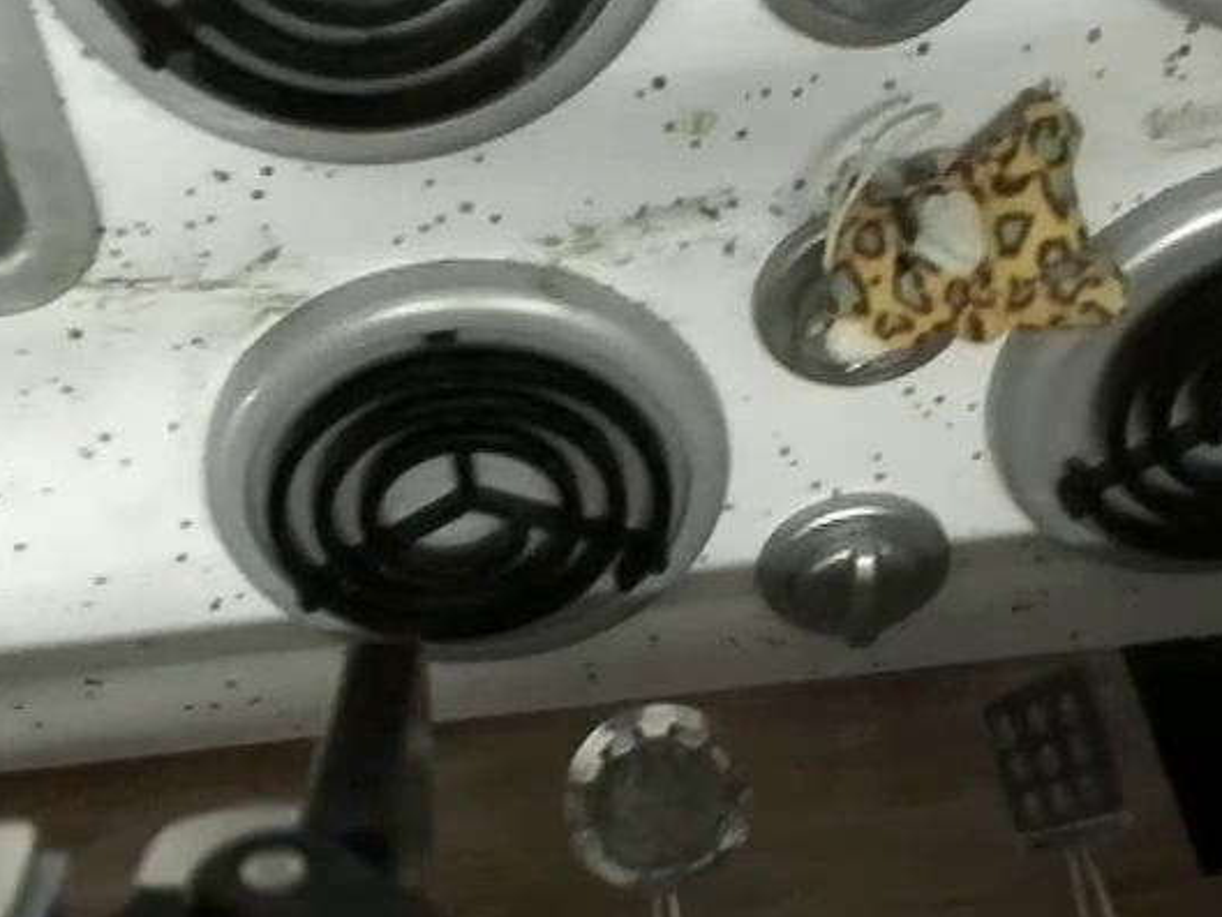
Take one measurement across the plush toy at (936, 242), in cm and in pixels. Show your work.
Real size ≈ 5.8 cm
Edges: (826, 271), (1079, 205)
Size in pixels = √((1079 − 826)² + (271 − 205)²) = 261 px
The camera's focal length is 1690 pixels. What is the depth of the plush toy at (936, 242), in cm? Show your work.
Depth = focal length × real size ÷ size in pixels = 1690 × 5.8 ÷ 261 = 37.6 cm
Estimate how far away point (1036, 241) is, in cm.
38.6
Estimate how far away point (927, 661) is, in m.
0.511
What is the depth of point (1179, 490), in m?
0.451
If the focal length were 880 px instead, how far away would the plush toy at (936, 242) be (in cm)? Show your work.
Depth = focal length × real size ÷ size in pixels = 880 × 5.8 ÷ 261 = 19.6 cm
